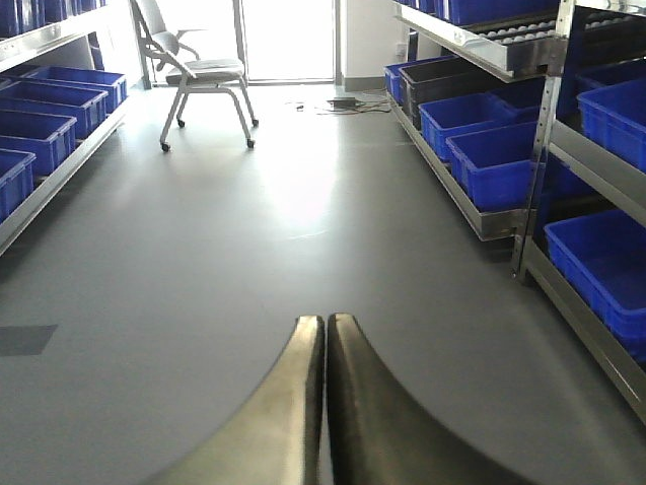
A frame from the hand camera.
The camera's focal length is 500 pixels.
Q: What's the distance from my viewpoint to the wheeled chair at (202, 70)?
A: Maybe 2.94 meters.
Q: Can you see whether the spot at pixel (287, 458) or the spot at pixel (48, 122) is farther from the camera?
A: The spot at pixel (48, 122) is further away.
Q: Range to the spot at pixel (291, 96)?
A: Its depth is about 4.08 meters.
